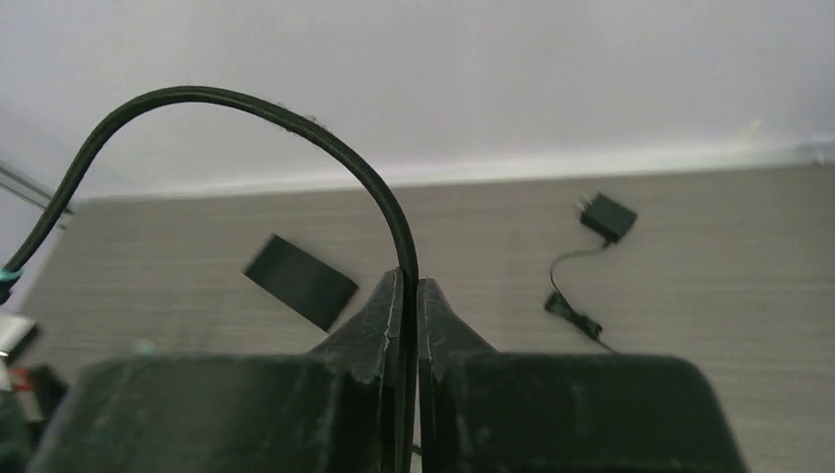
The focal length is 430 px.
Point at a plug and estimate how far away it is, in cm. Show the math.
Pixel: (607, 217)
Edge pixels: (588, 202), (627, 233)
Span in the image = √((627 − 588)² + (233 − 202)²) = 50 px
True span ≈ 5.3 cm
Depth = focal length × true span / span in the image = 430 × 5.3 / 50 = 45.6 cm
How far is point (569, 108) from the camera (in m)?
0.465
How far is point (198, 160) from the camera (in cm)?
61.7
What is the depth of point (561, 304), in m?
0.449
